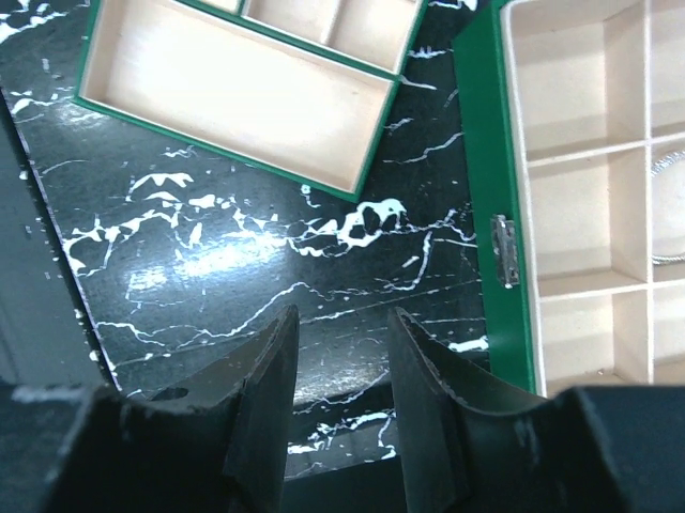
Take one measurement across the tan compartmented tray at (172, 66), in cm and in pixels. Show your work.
True size ≈ 15.4 cm
Edges: (94, 38), (372, 138)
Size in the image = √((372 − 94)² + (138 − 38)²) = 295 px
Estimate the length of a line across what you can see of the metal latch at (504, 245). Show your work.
True size ≈ 3.6 cm
Edges: (502, 215), (509, 288)
Size in the image = √((509 − 502)² + (288 − 215)²) = 73 px
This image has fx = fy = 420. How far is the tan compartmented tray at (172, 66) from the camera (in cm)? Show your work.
Depth = focal length × true size ÷ size in the image = 420 × 15.4 ÷ 295 = 21.9 cm
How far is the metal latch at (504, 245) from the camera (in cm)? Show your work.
Depth = focal length × true size ÷ size in the image = 420 × 3.6 ÷ 73 = 20.7 cm
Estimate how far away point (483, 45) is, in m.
0.20
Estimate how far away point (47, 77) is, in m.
0.23
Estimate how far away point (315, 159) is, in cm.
24.2
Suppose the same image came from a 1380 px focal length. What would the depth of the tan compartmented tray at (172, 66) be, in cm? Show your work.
Depth = focal length × true size ÷ size in the image = 1380 × 15.4 ÷ 295 = 72.0 cm
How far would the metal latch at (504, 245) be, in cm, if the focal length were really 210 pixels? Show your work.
Depth = focal length × true size ÷ size in the image = 210 × 3.6 ÷ 73 = 10.4 cm
